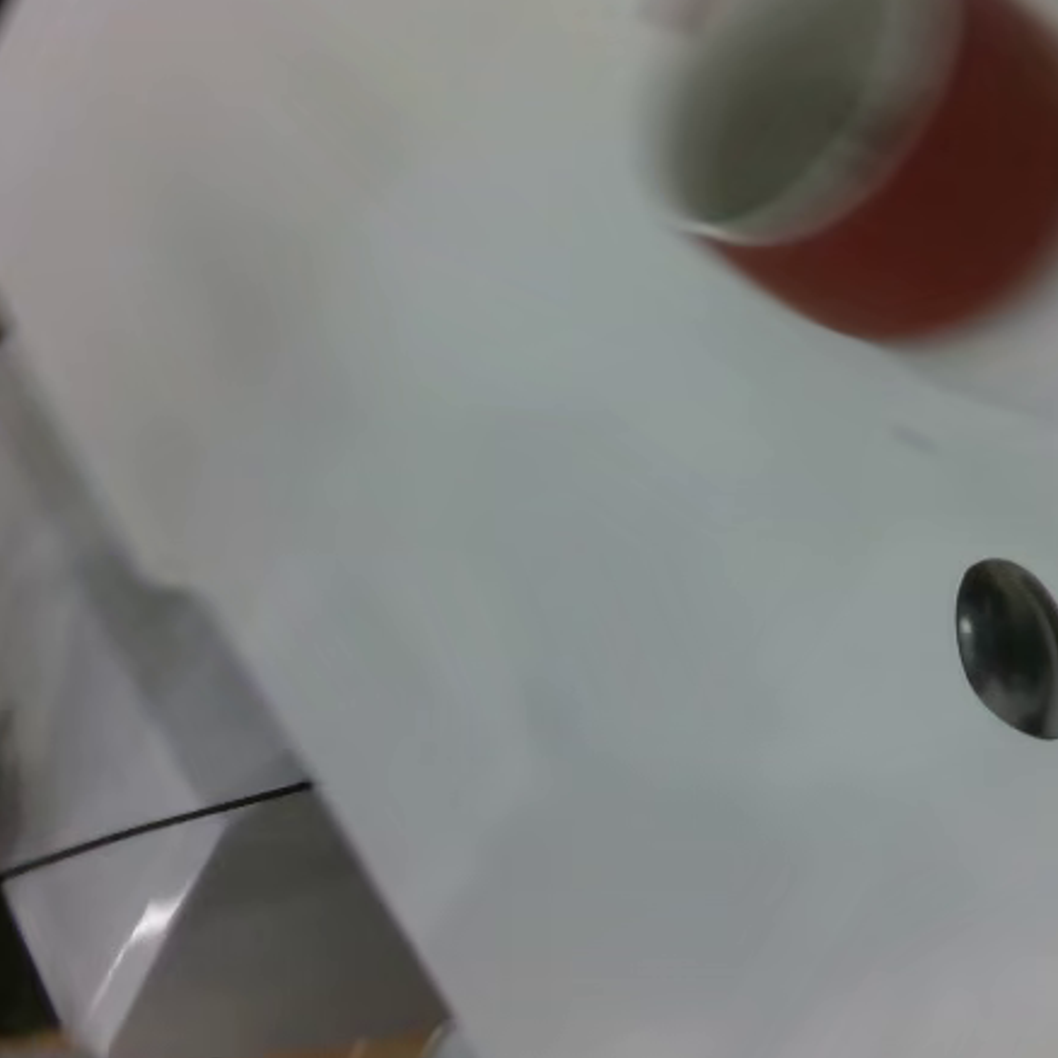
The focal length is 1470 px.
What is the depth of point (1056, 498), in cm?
37.3
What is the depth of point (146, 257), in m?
0.702
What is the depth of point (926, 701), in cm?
38.8
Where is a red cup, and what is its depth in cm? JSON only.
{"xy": [880, 131], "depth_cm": 31.7}
